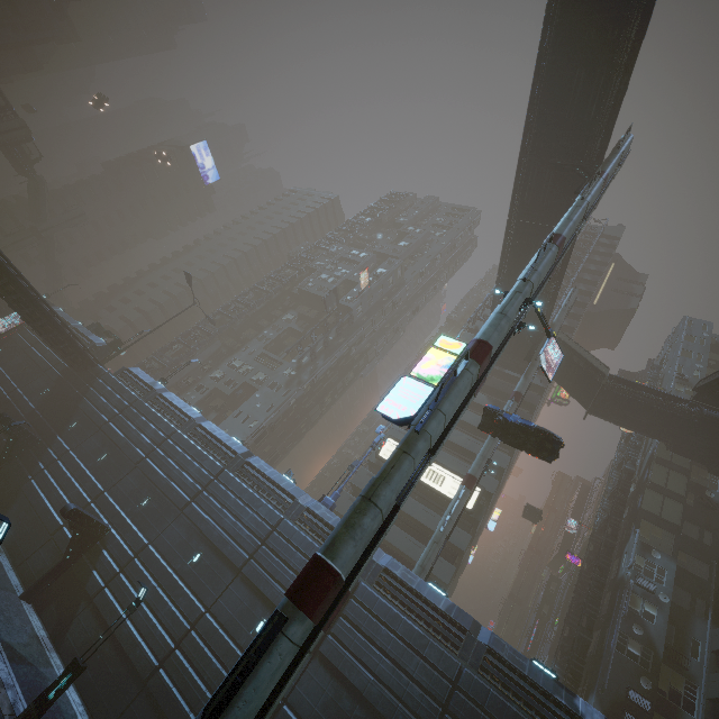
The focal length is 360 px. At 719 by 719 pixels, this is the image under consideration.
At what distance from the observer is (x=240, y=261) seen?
7844 centimetres

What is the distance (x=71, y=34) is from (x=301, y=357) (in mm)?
94531

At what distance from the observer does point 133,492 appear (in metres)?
25.0

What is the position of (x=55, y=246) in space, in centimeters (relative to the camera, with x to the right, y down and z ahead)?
(-5642, -2096, 6675)

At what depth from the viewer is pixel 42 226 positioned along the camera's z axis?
62.5 metres

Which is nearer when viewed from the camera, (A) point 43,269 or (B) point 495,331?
(B) point 495,331

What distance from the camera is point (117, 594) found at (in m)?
20.4

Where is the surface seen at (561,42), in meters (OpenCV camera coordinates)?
(12.87, -20.25, 22.94)

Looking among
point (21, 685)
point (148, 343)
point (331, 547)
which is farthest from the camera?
point (148, 343)

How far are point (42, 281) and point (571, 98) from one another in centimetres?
9668

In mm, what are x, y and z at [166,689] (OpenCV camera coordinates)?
(-9245, 15821, 17250)

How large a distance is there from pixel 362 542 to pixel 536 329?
3362 cm

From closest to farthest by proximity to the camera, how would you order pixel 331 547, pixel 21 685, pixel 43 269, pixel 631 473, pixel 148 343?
pixel 331 547, pixel 21 685, pixel 631 473, pixel 148 343, pixel 43 269

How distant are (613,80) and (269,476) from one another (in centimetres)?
3418

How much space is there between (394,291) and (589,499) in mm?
42235

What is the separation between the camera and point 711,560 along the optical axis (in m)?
28.9

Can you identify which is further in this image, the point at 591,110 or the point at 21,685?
the point at 591,110

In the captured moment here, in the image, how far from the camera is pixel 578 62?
23.0 m

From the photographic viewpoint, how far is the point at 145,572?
21.1m

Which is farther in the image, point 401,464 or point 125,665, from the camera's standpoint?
point 125,665

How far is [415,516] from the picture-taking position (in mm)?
32875

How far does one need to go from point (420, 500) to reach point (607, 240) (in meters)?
55.8

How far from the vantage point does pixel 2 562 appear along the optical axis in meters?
21.9
